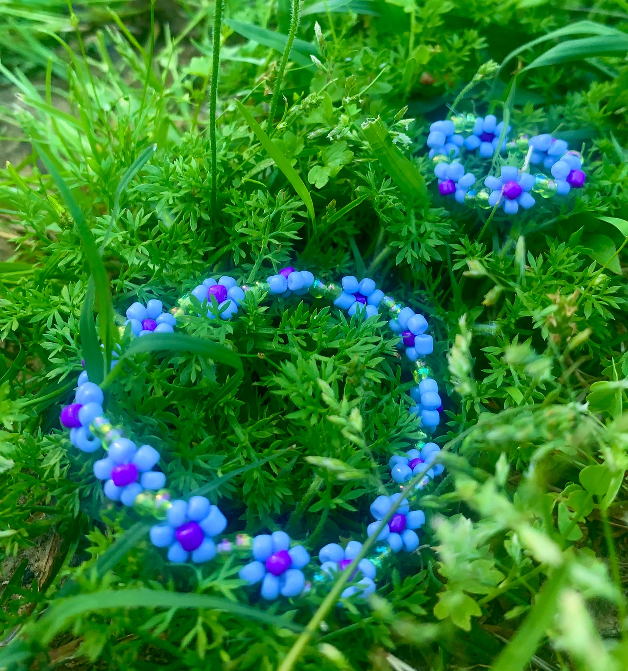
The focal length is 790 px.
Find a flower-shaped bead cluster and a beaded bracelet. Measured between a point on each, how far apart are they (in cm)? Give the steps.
Flower-shaped bead cluster: at (189, 530), depth ≈ 12.4 cm
Beaded bracelet: at (203, 516), depth ≈ 12.6 cm
Offset in the image plane ≈ 0.3 cm
Depth offset = 12.6 − 12.4 = 0.2 cm
Total distance = √(offset in the image plane² + depth offset²) = √(0.3² + 0.2²) = 0.4 cm
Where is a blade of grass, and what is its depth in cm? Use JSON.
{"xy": [280, 161], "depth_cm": 14.8}
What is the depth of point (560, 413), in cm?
11.1
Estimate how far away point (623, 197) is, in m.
0.165
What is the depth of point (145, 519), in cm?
12.6
